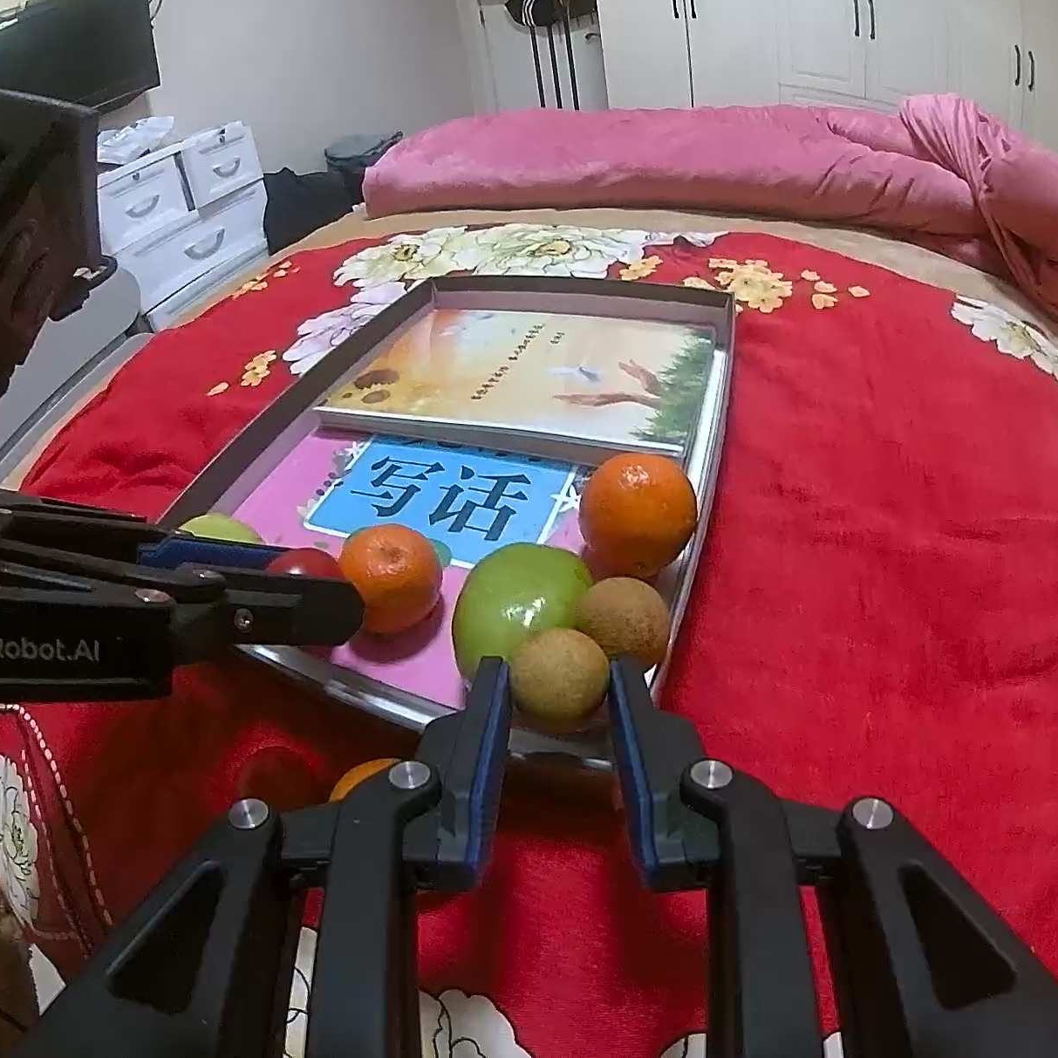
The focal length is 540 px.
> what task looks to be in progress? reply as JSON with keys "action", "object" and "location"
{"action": "pick or place", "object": "small round brown fruit", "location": "shallow open box on a bed"}
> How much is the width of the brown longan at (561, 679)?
2.1 centimeters
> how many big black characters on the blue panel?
two characters
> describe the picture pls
Black gripper jaws hold a round brown fruit at the near edge of a shallow box with books and other fruit in it, on a bed with a red floral cover, while another gripper reaches in from the left.
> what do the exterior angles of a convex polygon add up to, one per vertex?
They always add up to 360 degrees.
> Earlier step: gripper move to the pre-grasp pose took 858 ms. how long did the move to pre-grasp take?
The move to the pre-grasp pose took 858 ms.
